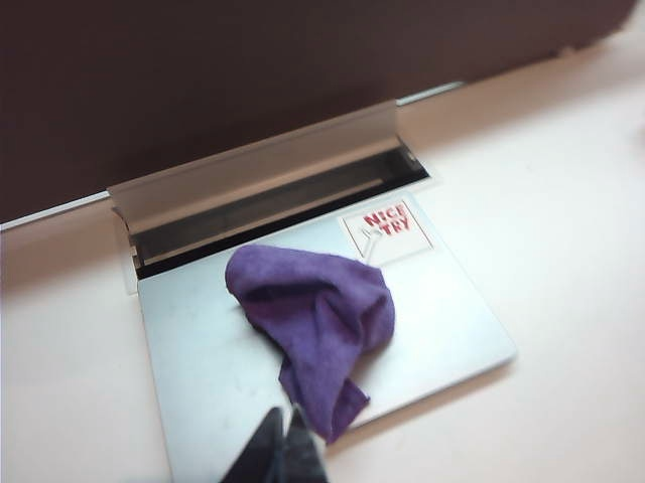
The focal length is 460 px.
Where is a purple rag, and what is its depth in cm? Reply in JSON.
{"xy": [324, 306], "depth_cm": 37.3}
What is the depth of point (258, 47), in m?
0.48
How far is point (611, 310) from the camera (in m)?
0.47
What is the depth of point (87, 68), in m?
0.43
